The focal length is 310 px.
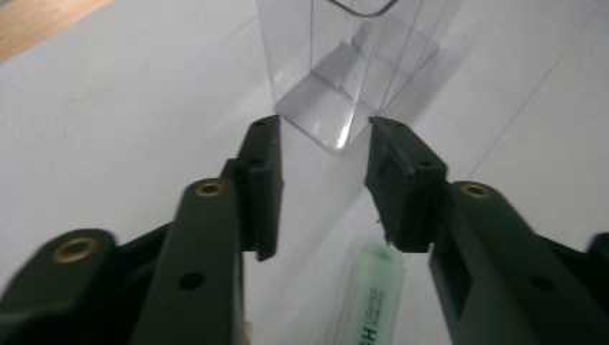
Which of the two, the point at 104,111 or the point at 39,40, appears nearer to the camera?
the point at 104,111

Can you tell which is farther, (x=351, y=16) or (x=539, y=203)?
(x=539, y=203)

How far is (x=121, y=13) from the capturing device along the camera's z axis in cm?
25.1

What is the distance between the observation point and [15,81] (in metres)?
0.223

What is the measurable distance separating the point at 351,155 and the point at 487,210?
127 mm

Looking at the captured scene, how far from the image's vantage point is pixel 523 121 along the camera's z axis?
0.206 metres

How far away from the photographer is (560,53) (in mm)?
231

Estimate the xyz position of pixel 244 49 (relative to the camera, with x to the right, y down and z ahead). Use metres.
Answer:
(-0.045, -0.093, 0.235)

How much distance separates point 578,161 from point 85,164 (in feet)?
1.014

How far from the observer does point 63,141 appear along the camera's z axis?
202 millimetres

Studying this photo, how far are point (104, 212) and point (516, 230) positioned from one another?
20.0 cm

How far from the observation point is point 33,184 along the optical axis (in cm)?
18.9

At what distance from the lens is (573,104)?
0.695 ft

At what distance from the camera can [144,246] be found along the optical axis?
71mm

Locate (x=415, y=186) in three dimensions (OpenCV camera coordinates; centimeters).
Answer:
(2.9, 0.4, 8.2)

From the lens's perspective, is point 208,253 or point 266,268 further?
point 266,268

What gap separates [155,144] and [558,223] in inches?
9.71
